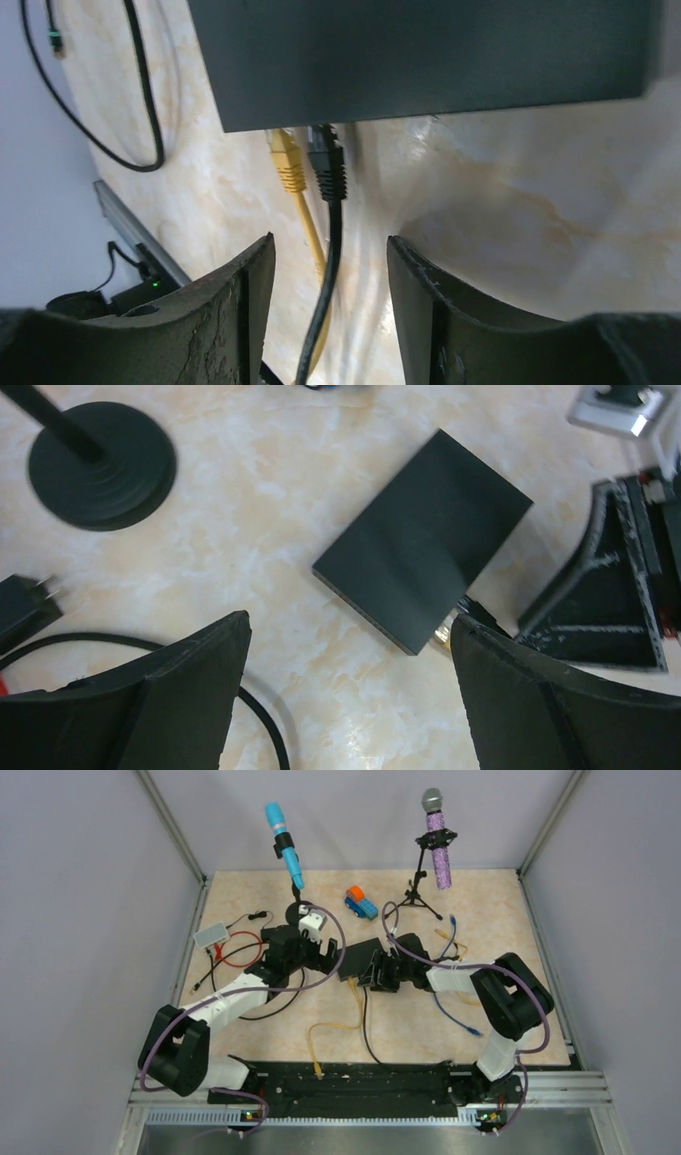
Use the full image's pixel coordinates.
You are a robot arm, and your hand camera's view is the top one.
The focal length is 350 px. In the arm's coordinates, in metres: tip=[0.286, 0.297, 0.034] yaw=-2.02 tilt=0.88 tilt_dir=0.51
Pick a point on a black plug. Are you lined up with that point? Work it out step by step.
Black plug: pixel (327, 169)
Spot straight below the gripper: (338, 239)
Error right in the picture ~ -0.003 m
Error up in the picture ~ 0.032 m
Picture right, in the arm's axes = (cos(yaw), sin(yaw)) = (cos(-2.02), sin(-2.02)) = (-0.434, -0.901)
Picture up, in the arm's axes = (-sin(yaw), cos(yaw)) = (0.901, -0.434)
Move = error right * picture right + error up * picture up = -0.003 * (-0.434, -0.901) + 0.032 * (0.901, -0.434) = (0.030, -0.011) m
Target = tip + move = (0.286, 0.297) + (0.030, -0.011) = (0.316, 0.286) m
Length of the move = sqrt(0.030**2 + (-0.011)**2) = 0.032 m
Lined up (within 0.02 m)? 0.032 >= 0.02, so no
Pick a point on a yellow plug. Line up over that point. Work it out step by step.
Yellow plug: pixel (285, 160)
Spot straight below the gripper: (338, 239)
Error right in the picture ~ -0.034 m
Error up in the picture ~ 0.028 m
Picture right, in the arm's axes = (cos(yaw), sin(yaw)) = (cos(-2.02), sin(-2.02)) = (-0.434, -0.901)
Picture up, in the arm's axes = (-sin(yaw), cos(yaw)) = (0.901, -0.434)
Move = error right * picture right + error up * picture up = -0.034 * (-0.434, -0.901) + 0.028 * (0.901, -0.434) = (0.040, 0.018) m
Target = tip + move = (0.286, 0.297) + (0.040, 0.018) = (0.326, 0.315) m
Length of the move = sqrt(0.040**2 + 0.018**2) = 0.044 m
Already lined up (within 0.02 m)? 0.044 >= 0.02, so no
